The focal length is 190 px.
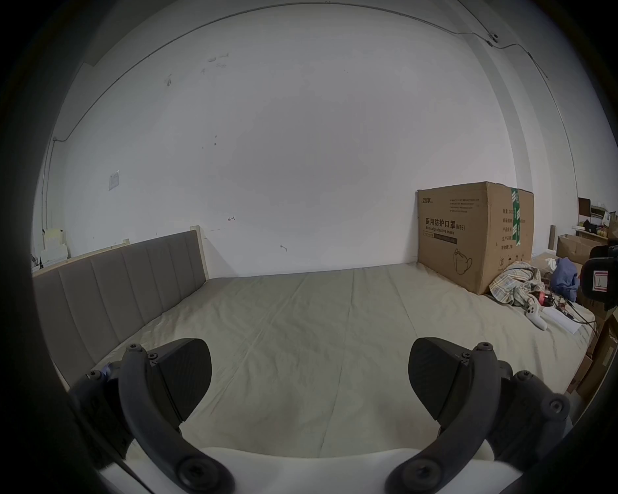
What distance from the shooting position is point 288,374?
1.267 feet

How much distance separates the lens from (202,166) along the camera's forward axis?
42.81 inches

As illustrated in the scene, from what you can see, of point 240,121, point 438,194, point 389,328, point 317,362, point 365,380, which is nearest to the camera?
point 365,380

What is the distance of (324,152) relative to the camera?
1.065m

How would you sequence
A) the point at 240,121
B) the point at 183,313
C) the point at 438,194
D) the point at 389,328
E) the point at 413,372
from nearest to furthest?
1. the point at 413,372
2. the point at 389,328
3. the point at 183,313
4. the point at 438,194
5. the point at 240,121

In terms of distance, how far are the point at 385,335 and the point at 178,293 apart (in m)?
1.013

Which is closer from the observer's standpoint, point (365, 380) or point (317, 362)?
point (365, 380)

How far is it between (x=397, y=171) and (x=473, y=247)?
2.264ft

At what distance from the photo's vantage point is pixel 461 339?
0.379 meters

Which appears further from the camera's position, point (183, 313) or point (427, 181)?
point (427, 181)

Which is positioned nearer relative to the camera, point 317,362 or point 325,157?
point 317,362

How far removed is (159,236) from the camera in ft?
3.867

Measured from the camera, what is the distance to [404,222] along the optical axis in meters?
1.141

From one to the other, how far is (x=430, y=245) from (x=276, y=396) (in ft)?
3.713

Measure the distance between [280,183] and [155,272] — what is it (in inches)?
34.34

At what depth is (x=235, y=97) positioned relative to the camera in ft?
3.219

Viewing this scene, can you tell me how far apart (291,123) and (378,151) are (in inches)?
23.18

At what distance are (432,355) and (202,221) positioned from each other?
137.6cm

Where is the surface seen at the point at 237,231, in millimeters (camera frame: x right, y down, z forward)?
(-471, -104, 1171)

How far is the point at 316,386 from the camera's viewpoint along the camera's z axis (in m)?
0.341

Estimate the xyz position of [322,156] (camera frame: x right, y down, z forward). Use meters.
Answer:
(0.085, -0.566, 1.071)

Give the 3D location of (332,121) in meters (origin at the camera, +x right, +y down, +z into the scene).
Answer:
(0.152, -0.810, 1.019)

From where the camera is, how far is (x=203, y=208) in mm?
1141
